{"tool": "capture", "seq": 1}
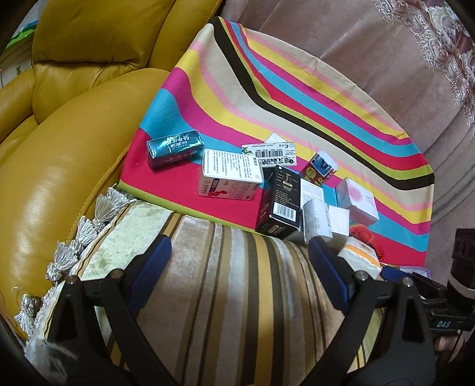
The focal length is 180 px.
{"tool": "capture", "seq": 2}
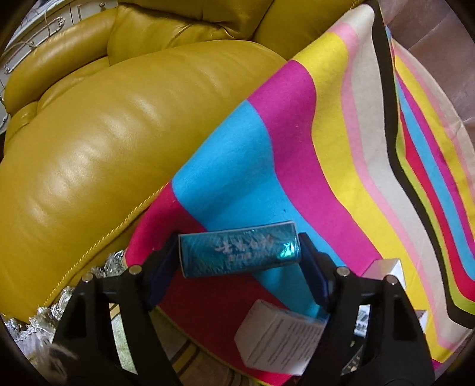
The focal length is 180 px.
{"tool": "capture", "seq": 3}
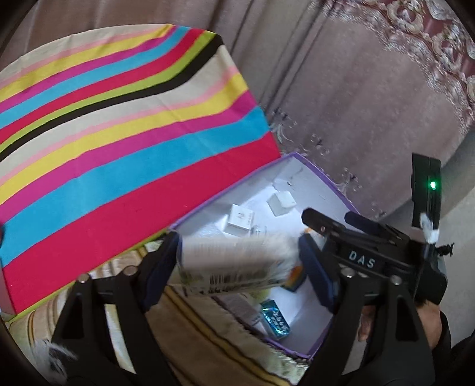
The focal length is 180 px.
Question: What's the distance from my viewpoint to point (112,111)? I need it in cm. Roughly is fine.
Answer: 29 cm.

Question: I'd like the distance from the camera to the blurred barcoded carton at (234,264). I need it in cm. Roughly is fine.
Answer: 9 cm.

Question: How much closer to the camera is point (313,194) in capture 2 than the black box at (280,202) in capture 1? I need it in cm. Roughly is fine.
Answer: 4 cm.

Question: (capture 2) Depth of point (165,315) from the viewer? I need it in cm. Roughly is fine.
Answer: 10 cm.

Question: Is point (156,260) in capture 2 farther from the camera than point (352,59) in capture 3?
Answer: No.

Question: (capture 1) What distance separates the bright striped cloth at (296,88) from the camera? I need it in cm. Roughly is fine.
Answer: 51 cm.

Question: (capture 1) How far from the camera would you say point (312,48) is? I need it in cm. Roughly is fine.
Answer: 46 cm.

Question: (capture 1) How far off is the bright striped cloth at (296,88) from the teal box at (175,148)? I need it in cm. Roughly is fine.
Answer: 49 cm.

